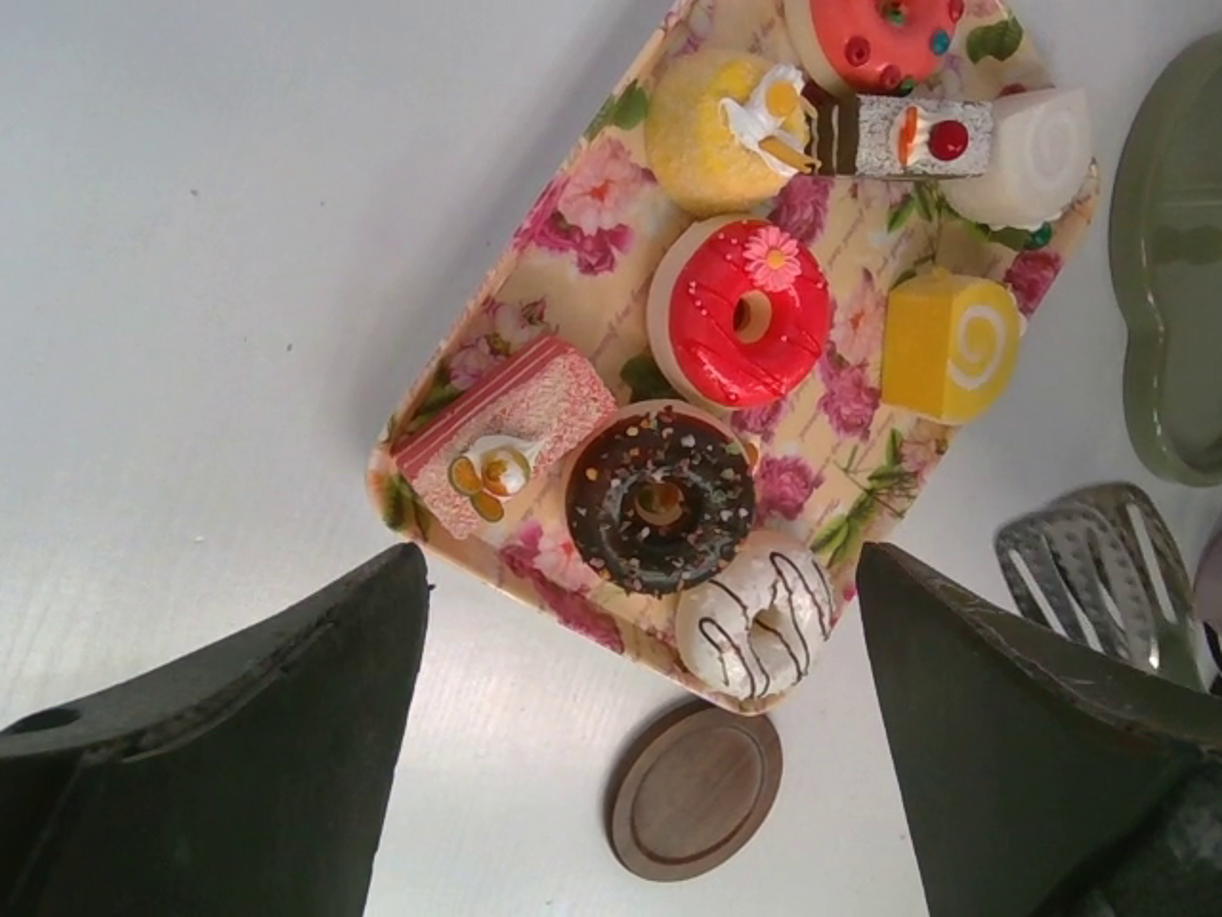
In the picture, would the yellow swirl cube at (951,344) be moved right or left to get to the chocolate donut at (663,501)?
Left.
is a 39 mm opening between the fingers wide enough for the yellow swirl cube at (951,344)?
Nope.
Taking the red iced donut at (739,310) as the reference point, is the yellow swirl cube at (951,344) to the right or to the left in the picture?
Right.
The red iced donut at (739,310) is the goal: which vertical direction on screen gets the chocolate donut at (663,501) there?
Up.
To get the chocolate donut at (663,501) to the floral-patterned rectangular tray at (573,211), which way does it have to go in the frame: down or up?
Up.
